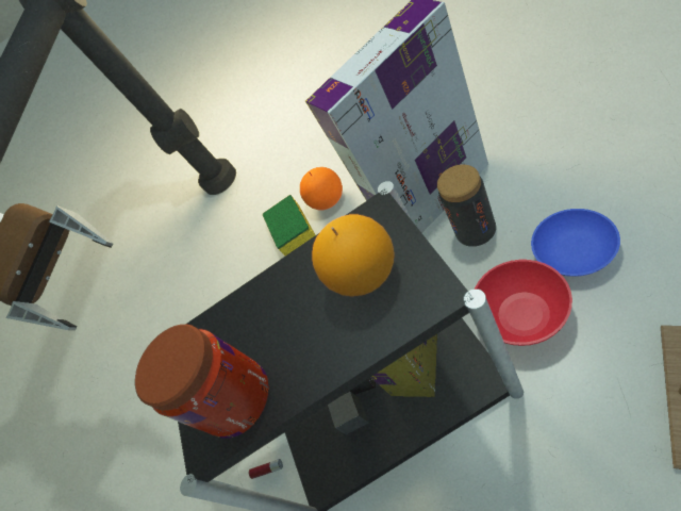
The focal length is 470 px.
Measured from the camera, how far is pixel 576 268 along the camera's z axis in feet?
2.13

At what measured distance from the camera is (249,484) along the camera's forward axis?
0.69 meters

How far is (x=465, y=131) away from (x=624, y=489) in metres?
0.51

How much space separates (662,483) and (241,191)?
906 millimetres

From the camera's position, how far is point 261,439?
16.74 inches

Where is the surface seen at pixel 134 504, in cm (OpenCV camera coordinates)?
(-33.1, 39.9, 75.5)

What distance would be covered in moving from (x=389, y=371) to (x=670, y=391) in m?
0.31

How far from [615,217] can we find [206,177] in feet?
2.72

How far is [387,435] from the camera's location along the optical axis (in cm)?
62.4

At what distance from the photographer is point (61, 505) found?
2.681 ft

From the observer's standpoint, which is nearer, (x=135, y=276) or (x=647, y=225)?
(x=647, y=225)

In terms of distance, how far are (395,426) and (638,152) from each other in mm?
543

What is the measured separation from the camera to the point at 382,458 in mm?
612

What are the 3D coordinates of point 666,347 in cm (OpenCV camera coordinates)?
(38.0, 10.7, 54.7)

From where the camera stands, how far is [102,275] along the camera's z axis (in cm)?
114.0

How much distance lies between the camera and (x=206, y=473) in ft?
1.40

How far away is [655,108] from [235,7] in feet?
4.74

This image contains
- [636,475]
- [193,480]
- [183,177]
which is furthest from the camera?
[183,177]

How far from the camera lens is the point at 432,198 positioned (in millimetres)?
769

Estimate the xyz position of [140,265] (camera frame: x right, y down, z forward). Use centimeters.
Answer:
(-46.5, 2.4, 109.4)

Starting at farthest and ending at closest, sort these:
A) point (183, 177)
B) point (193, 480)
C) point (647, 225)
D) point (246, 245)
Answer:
point (183, 177), point (246, 245), point (647, 225), point (193, 480)

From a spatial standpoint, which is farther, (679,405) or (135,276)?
(135,276)
